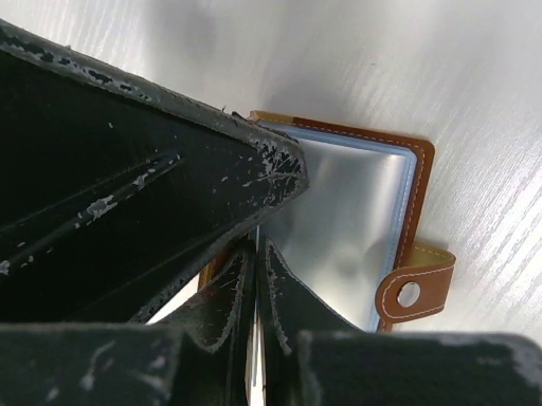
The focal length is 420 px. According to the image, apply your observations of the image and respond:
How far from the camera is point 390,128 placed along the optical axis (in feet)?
0.538

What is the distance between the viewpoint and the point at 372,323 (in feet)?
0.582

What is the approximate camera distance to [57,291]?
0.075 metres

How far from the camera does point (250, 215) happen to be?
0.324ft

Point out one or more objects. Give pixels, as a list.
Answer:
- shiny clear pocket (354, 219)

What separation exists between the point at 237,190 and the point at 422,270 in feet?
0.303

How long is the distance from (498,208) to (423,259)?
1.33 inches

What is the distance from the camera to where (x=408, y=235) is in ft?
0.543

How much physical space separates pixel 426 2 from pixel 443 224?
0.085 metres

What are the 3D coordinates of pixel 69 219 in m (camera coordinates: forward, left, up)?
(0.071, 0.035, -0.003)

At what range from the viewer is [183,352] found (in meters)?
0.033

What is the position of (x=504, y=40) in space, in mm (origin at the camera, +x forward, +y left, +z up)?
(145, -83, 58)

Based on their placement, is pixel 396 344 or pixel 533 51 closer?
pixel 396 344

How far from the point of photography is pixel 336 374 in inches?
1.26

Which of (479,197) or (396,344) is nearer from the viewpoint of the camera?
(396,344)

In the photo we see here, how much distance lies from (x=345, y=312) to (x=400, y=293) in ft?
0.110

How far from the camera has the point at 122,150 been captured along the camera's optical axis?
0.075 m

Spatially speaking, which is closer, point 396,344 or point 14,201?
point 396,344
